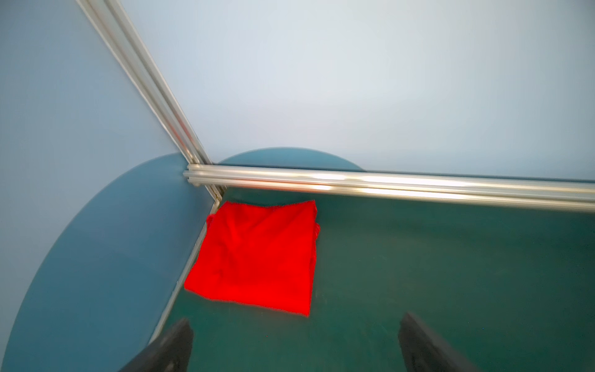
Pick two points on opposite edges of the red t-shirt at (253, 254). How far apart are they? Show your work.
Actual size ≈ 18.2 cm
Endpoints: (245, 304), (262, 207)
Size in pixels = √((262 - 245)² + (304 - 207)²) = 98 px
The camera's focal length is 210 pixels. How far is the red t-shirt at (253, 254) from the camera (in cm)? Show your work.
Depth = focal length · actual size / size in pixels = 210 · 18.2 / 98 = 39.0 cm
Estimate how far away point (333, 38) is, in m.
0.267
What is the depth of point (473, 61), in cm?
25.7
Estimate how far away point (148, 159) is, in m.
0.379
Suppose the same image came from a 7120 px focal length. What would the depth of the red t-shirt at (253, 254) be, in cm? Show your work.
Depth = focal length · actual size / size in pixels = 7120 · 18.2 / 98 = 1322.3 cm
